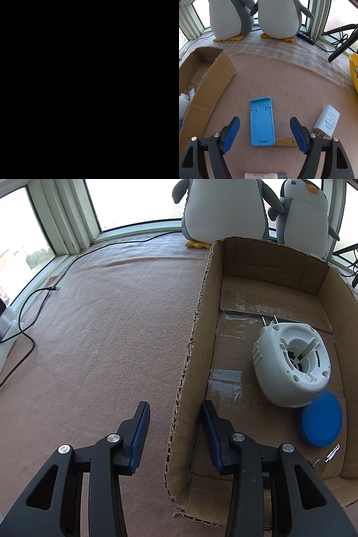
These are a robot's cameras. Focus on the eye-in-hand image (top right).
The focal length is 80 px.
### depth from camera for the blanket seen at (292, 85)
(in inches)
Close to 6.3 inches.

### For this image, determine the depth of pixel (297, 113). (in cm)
Approximately 13.6 centimetres.

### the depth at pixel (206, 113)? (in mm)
That's 121 millimetres.

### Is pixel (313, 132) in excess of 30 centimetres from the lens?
No

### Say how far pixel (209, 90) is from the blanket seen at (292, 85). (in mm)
It comes to 148 millimetres.

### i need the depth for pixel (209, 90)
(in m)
Looks like 0.117 metres.

